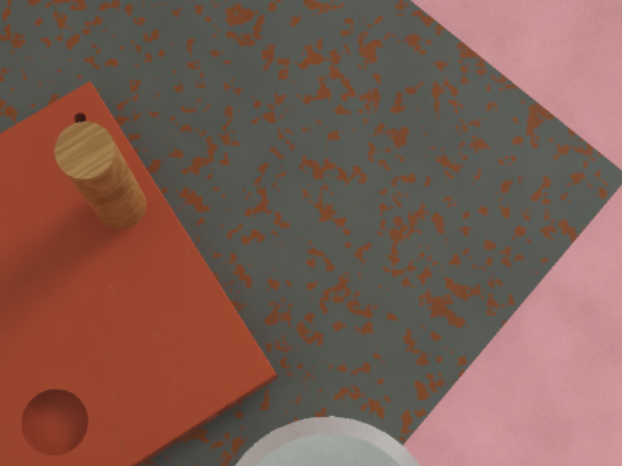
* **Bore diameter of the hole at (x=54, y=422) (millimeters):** 24
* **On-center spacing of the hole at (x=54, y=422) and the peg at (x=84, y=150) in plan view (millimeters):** 82
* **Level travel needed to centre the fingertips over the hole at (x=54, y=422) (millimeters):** 104
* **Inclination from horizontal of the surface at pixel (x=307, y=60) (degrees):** 0
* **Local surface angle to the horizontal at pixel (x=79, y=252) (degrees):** 0
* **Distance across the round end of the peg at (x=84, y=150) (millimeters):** 18
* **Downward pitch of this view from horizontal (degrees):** 76
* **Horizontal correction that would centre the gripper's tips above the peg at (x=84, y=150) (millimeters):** 137
